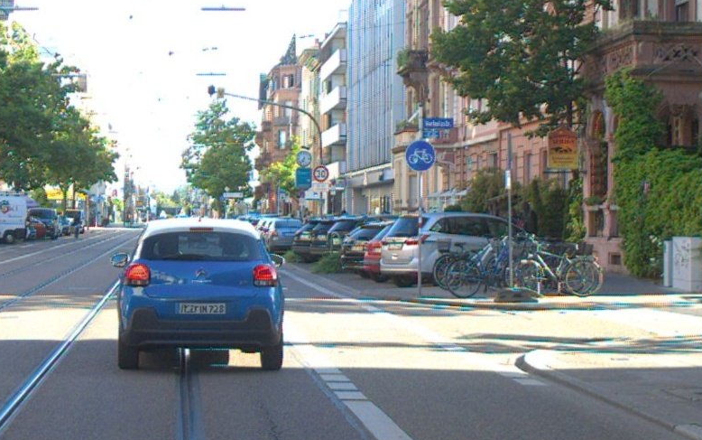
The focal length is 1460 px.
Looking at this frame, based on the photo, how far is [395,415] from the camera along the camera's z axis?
11.4m

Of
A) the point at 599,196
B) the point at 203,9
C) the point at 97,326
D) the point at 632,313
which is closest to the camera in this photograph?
the point at 97,326

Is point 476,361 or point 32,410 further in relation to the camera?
point 476,361

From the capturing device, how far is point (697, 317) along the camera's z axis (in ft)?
72.7

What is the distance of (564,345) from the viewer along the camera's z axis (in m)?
18.4

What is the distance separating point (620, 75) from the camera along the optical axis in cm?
3597

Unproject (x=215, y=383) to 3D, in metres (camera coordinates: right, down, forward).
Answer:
(-1.26, 1.44, 13.43)

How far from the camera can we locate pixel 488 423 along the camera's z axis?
11.2 meters

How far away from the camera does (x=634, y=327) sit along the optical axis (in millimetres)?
21210

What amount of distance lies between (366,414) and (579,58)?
32.2 metres

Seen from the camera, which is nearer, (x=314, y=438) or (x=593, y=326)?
(x=314, y=438)

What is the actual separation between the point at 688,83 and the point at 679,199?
5140mm

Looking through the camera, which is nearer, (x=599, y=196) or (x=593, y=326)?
(x=593, y=326)

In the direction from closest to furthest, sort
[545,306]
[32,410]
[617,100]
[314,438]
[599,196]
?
1. [314,438]
2. [32,410]
3. [545,306]
4. [617,100]
5. [599,196]

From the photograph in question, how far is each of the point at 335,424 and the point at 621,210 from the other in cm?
2490

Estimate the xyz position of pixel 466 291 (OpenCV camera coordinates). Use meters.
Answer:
(2.18, 1.30, 28.30)

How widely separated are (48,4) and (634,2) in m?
22.1

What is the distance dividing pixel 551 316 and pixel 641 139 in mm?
12728

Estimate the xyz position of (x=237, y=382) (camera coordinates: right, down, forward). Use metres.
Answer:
(-1.06, 1.45, 13.69)

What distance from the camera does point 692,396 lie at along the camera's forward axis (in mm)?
12965

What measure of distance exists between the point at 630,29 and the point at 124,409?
85.6 feet

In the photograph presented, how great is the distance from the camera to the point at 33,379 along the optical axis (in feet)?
44.1

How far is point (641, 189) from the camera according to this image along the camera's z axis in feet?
111
